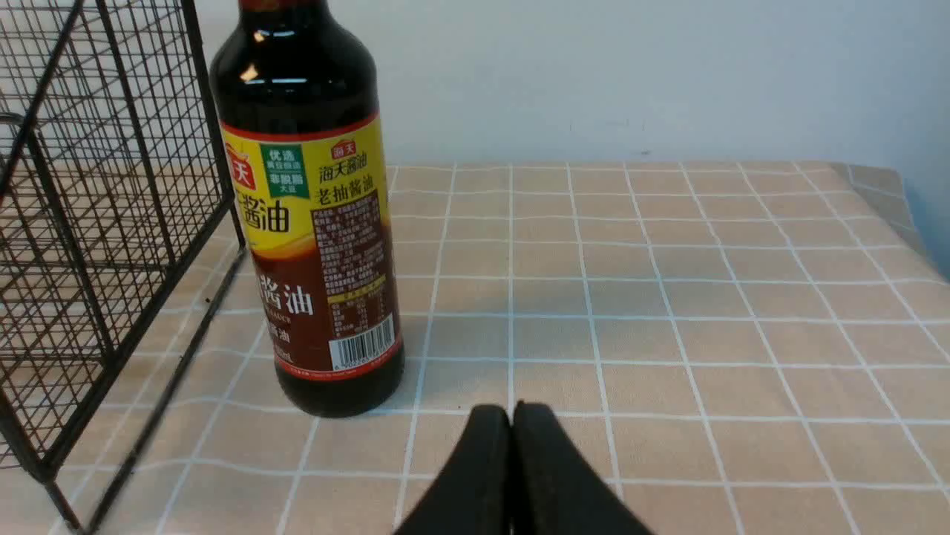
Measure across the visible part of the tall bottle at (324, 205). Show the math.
True size: about 5.7 cm
Opposite edges: (238, 214), (388, 199)
Size in the image = sqrt((388 - 238)^2 + (214 - 199)^2) = 151 px
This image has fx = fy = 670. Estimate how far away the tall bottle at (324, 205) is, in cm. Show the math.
Distance = focal length * true size / size in the image = 670 * 5.7 / 151 = 25.3 cm
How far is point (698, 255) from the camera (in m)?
0.450
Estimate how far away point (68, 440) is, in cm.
27.6
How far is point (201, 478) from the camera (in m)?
0.307
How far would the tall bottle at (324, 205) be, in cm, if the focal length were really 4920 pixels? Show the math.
Distance = focal length * true size / size in the image = 4920 * 5.7 / 151 = 185.7 cm
